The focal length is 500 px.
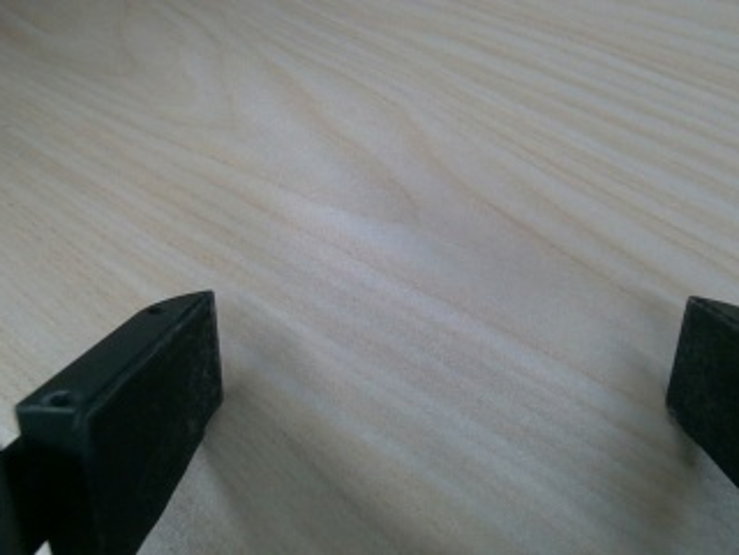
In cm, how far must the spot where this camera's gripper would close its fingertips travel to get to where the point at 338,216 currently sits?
3.2

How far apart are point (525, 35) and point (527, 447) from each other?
12.0 centimetres

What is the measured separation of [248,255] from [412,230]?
38mm

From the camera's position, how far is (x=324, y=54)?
147 mm

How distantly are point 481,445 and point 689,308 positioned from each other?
0.044m

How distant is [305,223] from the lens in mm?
121

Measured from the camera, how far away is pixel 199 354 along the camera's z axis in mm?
80

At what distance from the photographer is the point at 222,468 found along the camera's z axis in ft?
0.314

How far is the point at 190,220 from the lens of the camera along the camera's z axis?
122 mm

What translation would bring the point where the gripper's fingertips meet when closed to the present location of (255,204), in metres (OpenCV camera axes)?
(-0.042, -0.024, 0.012)

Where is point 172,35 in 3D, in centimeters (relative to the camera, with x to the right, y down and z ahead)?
(-5.9, -7.3, 15.4)

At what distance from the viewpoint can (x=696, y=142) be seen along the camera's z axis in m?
0.128

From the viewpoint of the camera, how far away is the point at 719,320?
0.236 feet

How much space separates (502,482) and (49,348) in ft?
0.316

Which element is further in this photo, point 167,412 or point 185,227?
point 185,227

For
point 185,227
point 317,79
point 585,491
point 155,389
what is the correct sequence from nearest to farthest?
1. point 155,389
2. point 585,491
3. point 185,227
4. point 317,79

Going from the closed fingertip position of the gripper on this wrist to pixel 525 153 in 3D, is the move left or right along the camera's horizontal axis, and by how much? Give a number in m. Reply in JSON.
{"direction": "right", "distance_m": 0.026}

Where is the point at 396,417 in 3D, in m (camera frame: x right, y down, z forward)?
(0.005, 0.027, 0.098)

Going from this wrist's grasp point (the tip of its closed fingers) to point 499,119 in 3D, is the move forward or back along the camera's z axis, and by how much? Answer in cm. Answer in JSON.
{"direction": "forward", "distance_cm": 2.2}

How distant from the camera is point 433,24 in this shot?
0.152 m

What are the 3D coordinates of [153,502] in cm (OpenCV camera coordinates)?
(-2.8, 3.0, 6.8)

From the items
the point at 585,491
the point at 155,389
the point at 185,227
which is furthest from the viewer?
the point at 185,227

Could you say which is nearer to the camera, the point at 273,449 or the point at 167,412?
the point at 167,412

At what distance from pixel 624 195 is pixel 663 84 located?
0.044 metres

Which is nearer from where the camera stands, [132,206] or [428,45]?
[132,206]

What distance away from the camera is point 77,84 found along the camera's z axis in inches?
5.72

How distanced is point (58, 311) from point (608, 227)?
126mm
